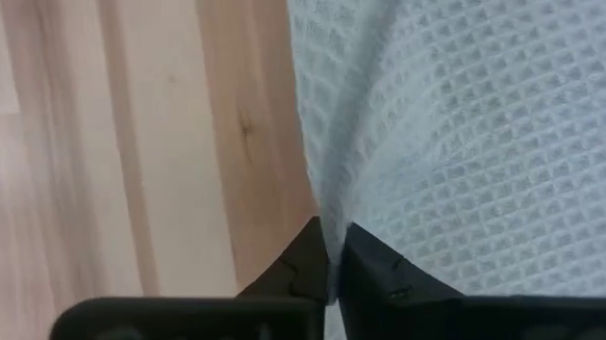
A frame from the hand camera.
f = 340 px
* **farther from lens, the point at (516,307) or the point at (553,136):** The point at (553,136).
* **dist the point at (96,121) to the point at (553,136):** 7 in.
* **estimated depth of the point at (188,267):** 6 in.
